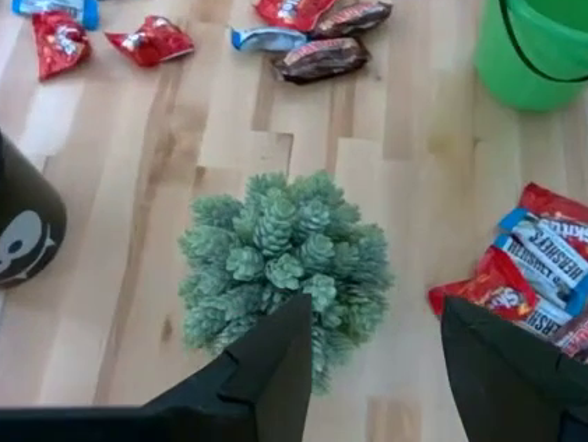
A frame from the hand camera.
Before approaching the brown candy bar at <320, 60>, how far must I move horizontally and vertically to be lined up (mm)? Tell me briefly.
Translate 29 mm left and 65 mm up.
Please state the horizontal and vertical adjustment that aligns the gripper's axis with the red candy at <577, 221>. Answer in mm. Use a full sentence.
It's 207 mm right and 73 mm down in the gripper's frame.
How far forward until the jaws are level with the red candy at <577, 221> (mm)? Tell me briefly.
294 mm more.
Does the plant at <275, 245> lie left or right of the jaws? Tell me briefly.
The plant at <275, 245>? left.
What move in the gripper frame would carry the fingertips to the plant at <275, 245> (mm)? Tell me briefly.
Move 47 mm left, 41 mm down and 151 mm forward.
